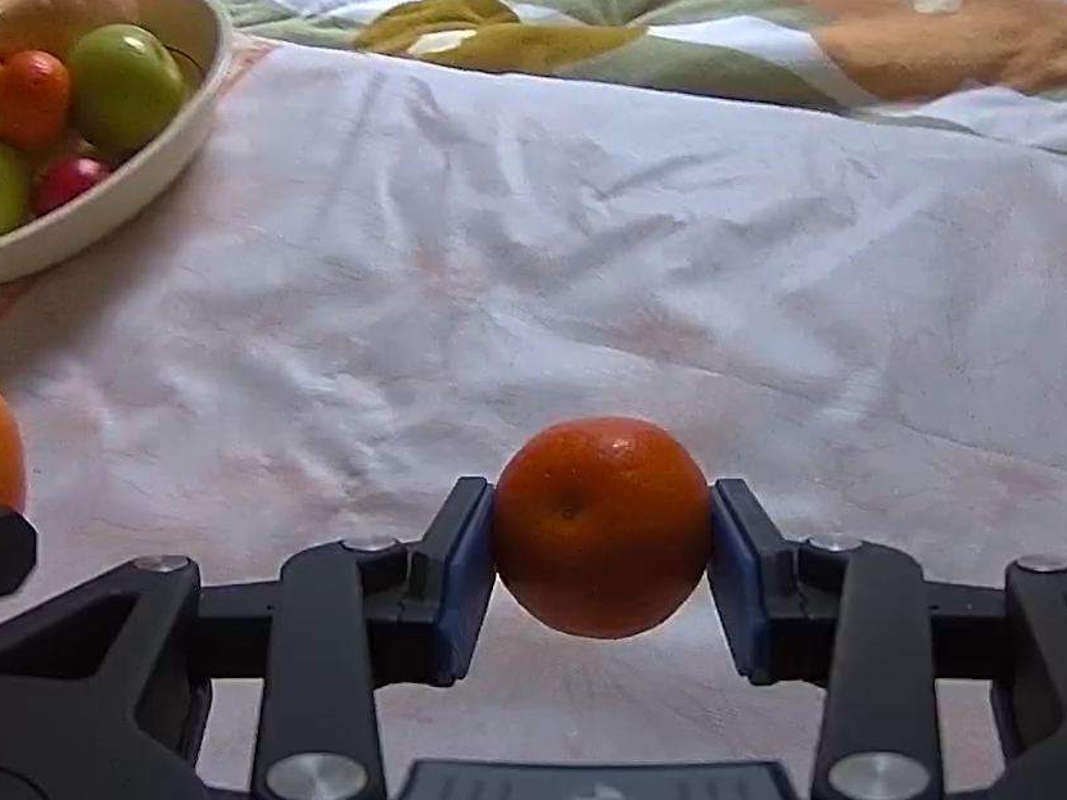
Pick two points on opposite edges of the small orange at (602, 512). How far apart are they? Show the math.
True size ≈ 3.2 cm
Edges: (602, 416), (602, 640)
Size in the image = 640 - 416 = 224 px
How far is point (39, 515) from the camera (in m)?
0.25
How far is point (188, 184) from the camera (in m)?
0.36
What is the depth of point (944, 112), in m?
0.67
